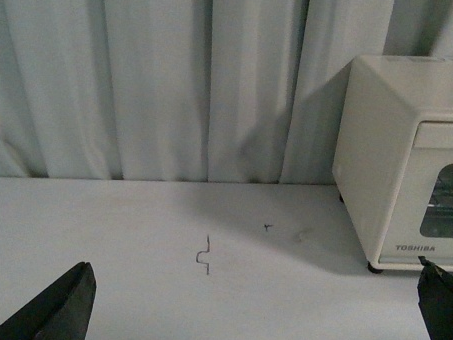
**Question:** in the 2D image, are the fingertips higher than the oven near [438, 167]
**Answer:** No.

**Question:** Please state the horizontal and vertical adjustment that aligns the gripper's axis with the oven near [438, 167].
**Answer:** You'd move 197 millimeters right and 99 millimeters down.

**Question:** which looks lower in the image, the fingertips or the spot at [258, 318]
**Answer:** In the image, the spot at [258, 318] appears lower than the fingertips.

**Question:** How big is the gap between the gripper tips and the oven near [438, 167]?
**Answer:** Looks like 326 millimeters.

